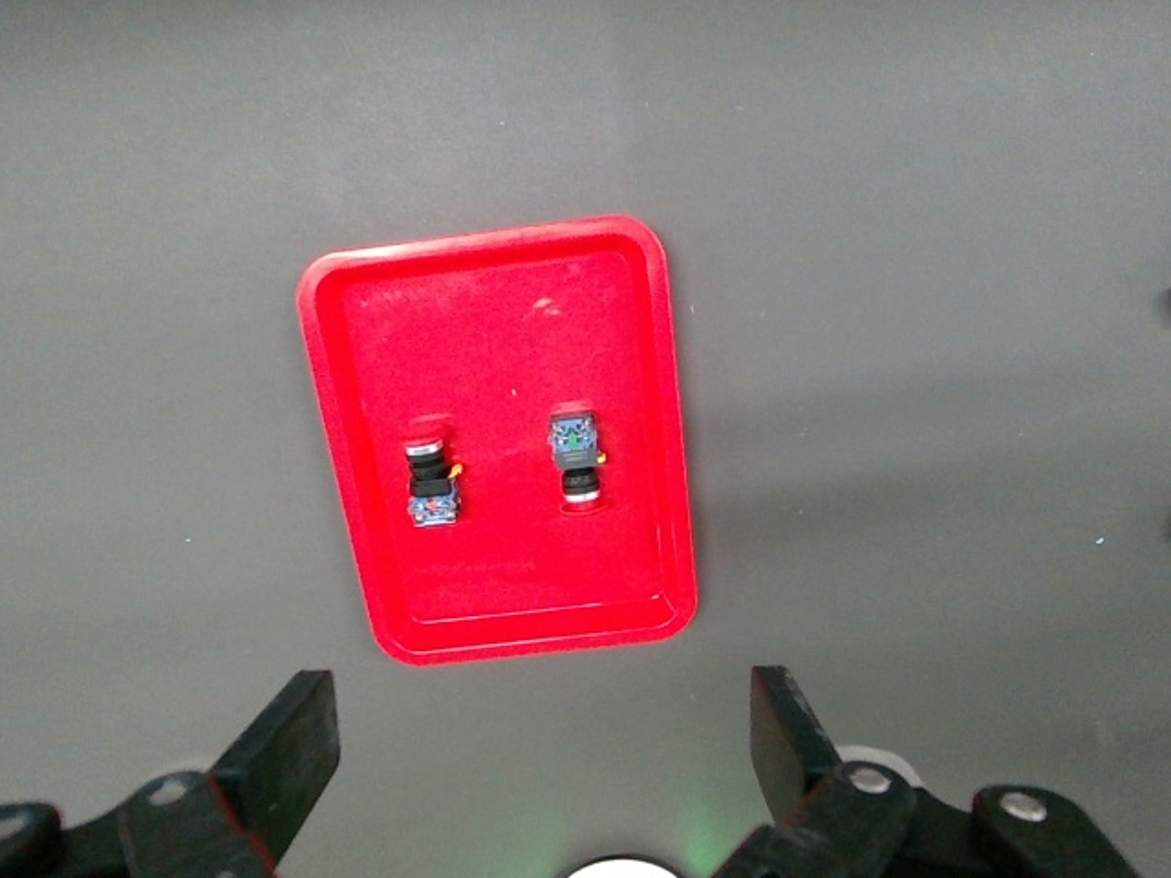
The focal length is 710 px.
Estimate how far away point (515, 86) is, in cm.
49.2
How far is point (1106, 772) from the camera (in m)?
0.64
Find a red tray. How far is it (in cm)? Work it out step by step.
Pixel: (478, 333)
Edges: (476, 234), (528, 652)
Size in pixels = √((528 − 476)² + (652 − 234)²) = 421 px
Real size ≈ 33.3 cm
Depth = focal length × real size / size in pixels = 710 × 33.3 / 421 = 56.2 cm
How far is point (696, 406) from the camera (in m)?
0.55
